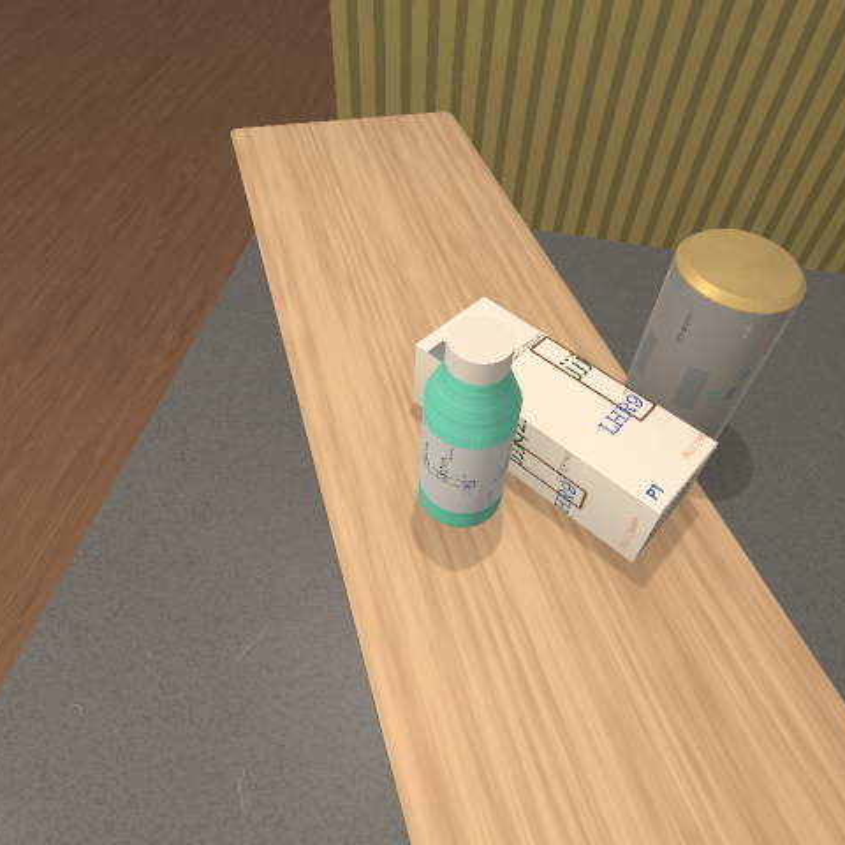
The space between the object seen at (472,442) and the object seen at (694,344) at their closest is 9.1 centimetres.
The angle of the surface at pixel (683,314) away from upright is 0 deg.
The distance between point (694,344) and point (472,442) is 12.9 centimetres.
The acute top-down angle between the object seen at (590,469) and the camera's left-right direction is 43 deg.
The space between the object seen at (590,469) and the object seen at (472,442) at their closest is 0.7 centimetres.
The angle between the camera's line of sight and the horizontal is 51 deg.
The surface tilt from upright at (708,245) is 90 deg.
